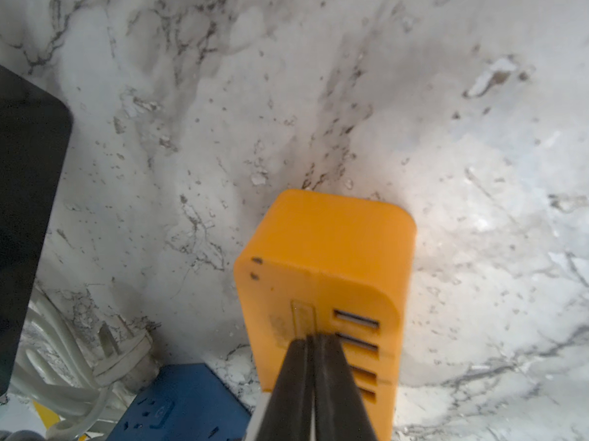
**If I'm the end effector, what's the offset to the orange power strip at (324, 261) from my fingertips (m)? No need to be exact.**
Looks like 0.00 m right, 0.03 m up and 0.00 m forward.

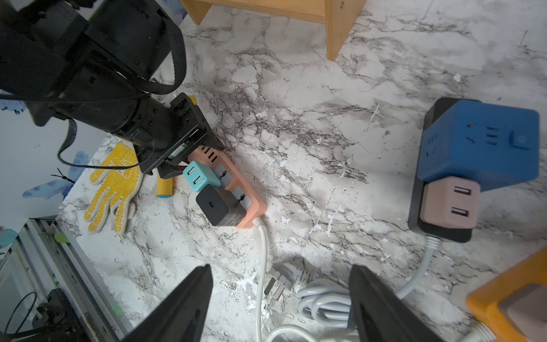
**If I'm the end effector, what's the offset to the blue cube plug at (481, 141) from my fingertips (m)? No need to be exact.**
Looks like 0.18 m right, 0.03 m up and 0.10 m forward.

